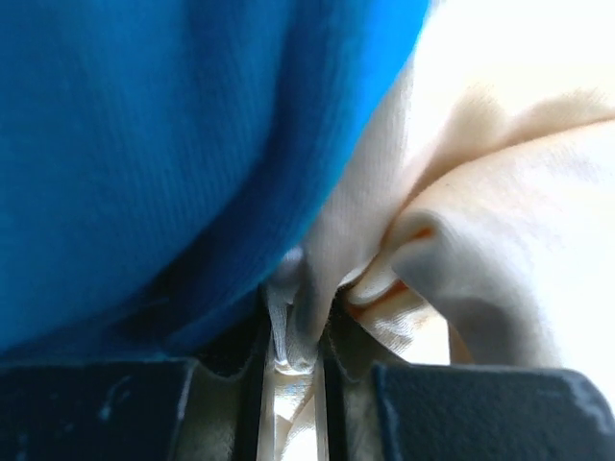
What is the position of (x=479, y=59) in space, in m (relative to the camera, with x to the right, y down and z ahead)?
(0.045, -0.045, 0.097)

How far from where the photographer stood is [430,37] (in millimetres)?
85

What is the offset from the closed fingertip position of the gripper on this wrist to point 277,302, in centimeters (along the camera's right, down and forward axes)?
(-0.5, 0.0, -4.0)

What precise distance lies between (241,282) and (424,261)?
0.051 meters

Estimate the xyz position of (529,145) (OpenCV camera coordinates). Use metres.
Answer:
(0.067, -0.027, 0.113)

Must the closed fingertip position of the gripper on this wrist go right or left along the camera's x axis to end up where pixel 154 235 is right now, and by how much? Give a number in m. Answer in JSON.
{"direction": "left", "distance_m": 0.031}

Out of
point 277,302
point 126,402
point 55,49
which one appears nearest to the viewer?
point 126,402

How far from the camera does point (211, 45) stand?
0.234ft

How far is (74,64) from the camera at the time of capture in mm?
65

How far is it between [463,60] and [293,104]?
0.157ft

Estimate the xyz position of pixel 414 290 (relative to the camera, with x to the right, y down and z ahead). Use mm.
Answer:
(32, 17, 114)

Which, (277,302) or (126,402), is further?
(277,302)

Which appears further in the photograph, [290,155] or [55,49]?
[290,155]

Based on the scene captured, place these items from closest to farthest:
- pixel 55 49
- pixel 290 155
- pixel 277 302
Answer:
1. pixel 55 49
2. pixel 290 155
3. pixel 277 302

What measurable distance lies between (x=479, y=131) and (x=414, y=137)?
0.027 metres

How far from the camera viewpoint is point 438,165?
110mm

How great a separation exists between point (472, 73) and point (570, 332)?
0.076m

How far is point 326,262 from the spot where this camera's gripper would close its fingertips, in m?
0.050

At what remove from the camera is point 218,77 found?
0.074 m

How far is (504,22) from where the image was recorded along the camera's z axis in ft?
0.309

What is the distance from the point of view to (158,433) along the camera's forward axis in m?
0.030

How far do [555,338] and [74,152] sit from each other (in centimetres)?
12.5

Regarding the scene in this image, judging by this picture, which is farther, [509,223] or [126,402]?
[509,223]

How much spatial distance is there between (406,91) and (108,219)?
0.073 metres

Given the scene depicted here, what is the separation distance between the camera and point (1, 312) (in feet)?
0.258

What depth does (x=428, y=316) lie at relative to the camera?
0.116 meters
